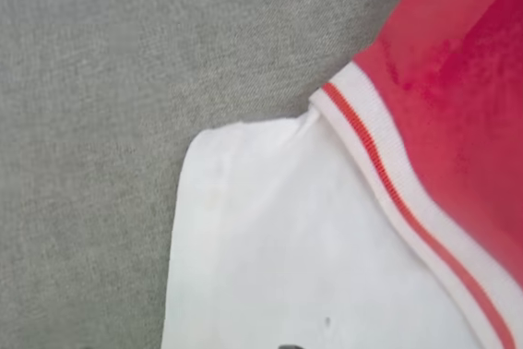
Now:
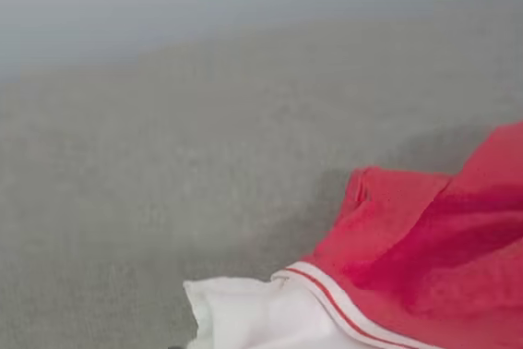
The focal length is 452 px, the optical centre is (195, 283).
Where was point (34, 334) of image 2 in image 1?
out of view
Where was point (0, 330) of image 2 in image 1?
out of view
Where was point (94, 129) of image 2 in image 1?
out of view
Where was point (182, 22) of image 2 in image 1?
out of view
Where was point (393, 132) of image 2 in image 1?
out of view
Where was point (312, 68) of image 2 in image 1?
out of view
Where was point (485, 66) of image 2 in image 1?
out of view
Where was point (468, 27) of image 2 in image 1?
out of view
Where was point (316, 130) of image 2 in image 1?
out of view
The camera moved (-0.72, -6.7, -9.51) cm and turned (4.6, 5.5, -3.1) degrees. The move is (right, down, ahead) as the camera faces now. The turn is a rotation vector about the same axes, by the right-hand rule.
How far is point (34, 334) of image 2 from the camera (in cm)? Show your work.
In image 1: out of view, so can't triangulate
Depth by eye ≈ 27.3 cm
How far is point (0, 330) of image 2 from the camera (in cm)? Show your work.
In image 1: out of view, so can't triangulate
Depth by eye ≈ 27.5 cm
